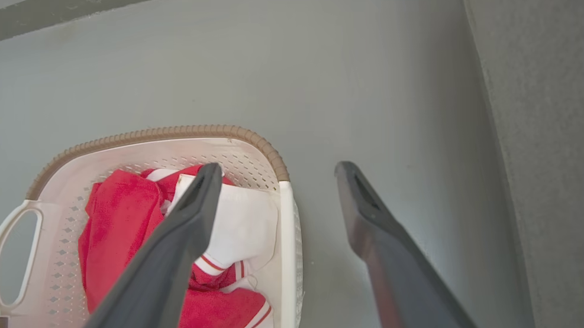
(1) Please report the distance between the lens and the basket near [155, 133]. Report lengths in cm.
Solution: I'd estimate 26.0 centimetres.
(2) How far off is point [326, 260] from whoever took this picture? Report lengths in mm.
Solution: Roughly 321 millimetres.
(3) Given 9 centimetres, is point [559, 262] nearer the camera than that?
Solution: No.
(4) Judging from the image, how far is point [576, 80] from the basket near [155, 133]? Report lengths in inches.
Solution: Close to 11.3 inches.
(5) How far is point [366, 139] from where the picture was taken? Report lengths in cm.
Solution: The depth is 35.4 centimetres.
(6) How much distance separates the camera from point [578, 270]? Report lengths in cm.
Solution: About 15.1 centimetres.
